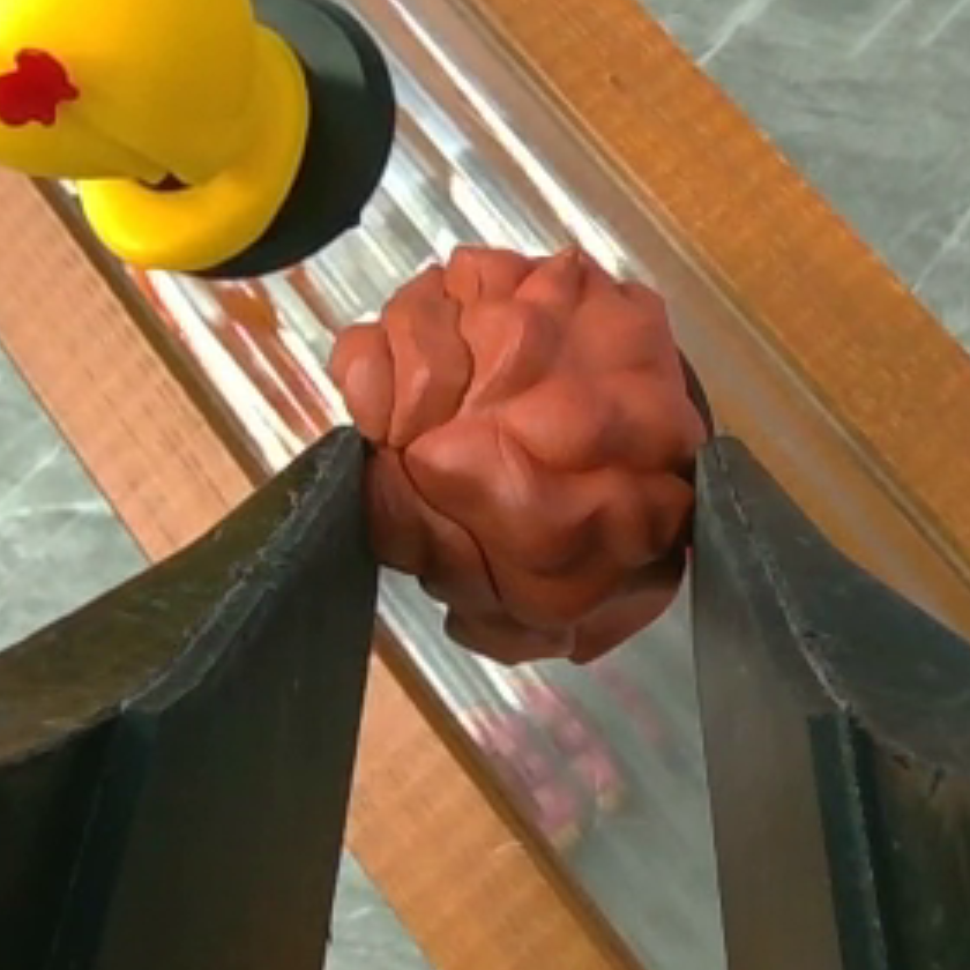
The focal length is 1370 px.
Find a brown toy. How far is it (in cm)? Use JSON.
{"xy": [521, 386], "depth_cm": 13.5}
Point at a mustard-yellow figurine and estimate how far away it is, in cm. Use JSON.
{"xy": [88, 39], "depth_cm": 14.7}
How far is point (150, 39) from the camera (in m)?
0.151
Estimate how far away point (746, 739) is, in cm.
9.1
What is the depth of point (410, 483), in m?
0.137
